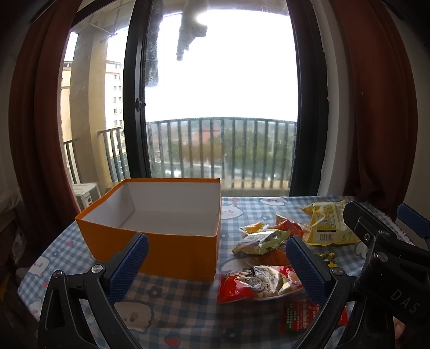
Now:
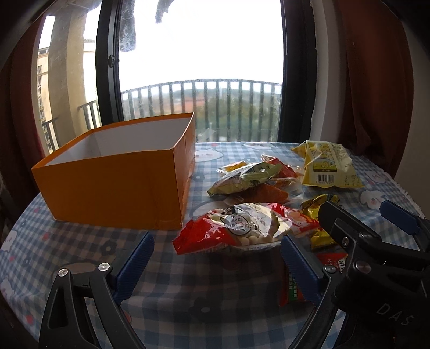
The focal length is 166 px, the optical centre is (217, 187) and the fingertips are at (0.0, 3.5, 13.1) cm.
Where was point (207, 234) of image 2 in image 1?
[237, 291]
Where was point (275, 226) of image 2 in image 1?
[280, 284]
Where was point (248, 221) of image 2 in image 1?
[263, 281]
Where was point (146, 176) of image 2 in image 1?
[194, 250]
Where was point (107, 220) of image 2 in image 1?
[152, 271]
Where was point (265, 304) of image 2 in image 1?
[270, 332]
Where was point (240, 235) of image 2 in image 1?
[258, 291]
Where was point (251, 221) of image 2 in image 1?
[265, 281]
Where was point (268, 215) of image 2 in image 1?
[277, 276]
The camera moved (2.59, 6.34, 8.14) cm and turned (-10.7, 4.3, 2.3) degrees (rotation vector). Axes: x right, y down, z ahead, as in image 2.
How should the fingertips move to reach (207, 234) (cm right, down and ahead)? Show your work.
Match in image 1: (237, 291)
Lens distortion: too large to triangulate
Depth by eye ≈ 14.1 cm
Right of the camera = (x − centre x) × depth / focal length = (207 − 217) × 14.1 / 166 = -0.8 cm
Down from the camera = (y − centre y) × depth / focal length = (234 − 187) × 14.1 / 166 = 4.0 cm
From the fingertips = (right, down, depth) − fingertips = (-0.8, 4.0, 14.1) − (0.0, 3.5, 13.1) = (-0.8, 0.5, 1.0) cm
Between the fingers? maybe
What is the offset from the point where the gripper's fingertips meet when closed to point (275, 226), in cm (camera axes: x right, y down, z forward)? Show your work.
Match in image 1: (280, 284)
Lens distortion: too large to triangulate
Depth by eye ≈ 15.4 cm
Right of the camera ≈ 5.7 cm
Down from the camera ≈ 3.9 cm
From the fingertips = (right, down, depth) − fingertips = (5.7, 3.9, 15.4) − (0.0, 3.5, 13.1) = (5.7, 0.4, 2.3) cm
Between the fingers? no
